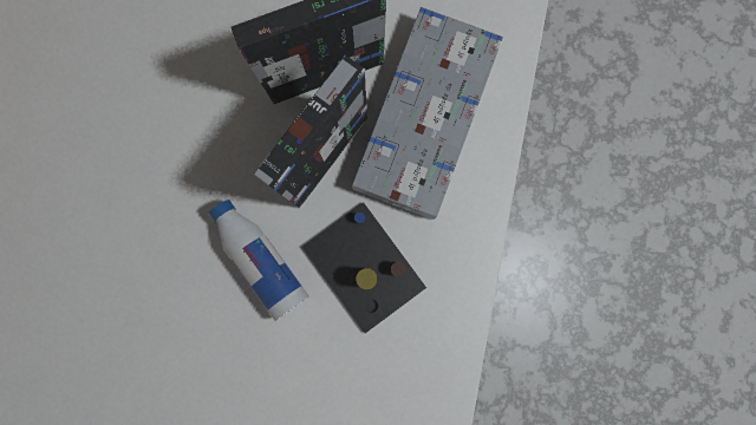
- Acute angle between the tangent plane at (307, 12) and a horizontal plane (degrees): 0°
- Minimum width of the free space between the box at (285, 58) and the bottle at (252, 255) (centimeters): 13.3 centimetres
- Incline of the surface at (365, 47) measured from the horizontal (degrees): 90°
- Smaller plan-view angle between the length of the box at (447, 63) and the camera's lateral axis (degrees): 69°
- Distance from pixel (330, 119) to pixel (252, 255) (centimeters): 20.2 centimetres
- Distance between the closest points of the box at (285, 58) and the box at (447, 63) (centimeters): 2.1 centimetres
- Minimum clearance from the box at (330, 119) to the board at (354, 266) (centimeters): 4.2 centimetres
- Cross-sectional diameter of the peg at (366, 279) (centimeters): 2.4 centimetres
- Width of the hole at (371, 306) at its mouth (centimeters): 1.6 centimetres
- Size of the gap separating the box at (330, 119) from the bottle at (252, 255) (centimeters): 4.6 centimetres
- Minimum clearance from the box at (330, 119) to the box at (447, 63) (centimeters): 1.6 centimetres
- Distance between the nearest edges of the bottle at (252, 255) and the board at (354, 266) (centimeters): 2.9 centimetres
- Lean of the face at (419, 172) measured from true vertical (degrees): 90°
